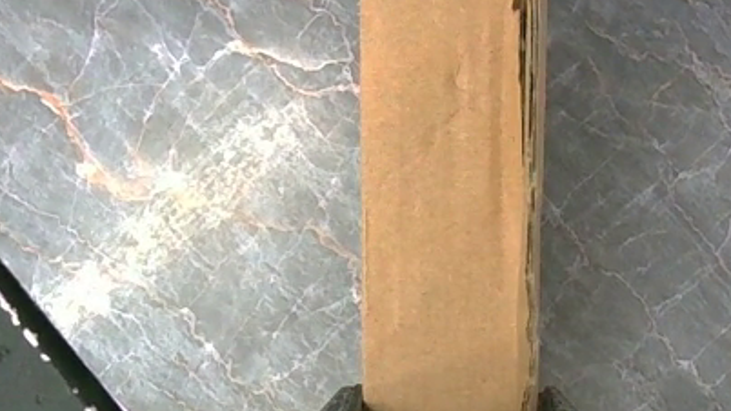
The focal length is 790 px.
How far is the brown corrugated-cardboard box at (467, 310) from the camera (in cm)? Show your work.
Physical size ≈ 2.9 cm
Endpoints: (362, 310), (533, 310)
Size in the image = 533 - 362 = 171 px
Distance from the camera = focal length · physical size / size in the image = 790 · 2.9 / 171 = 13.4 cm
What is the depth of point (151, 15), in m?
0.261
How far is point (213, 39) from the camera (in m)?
0.261
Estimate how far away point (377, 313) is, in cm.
13.5
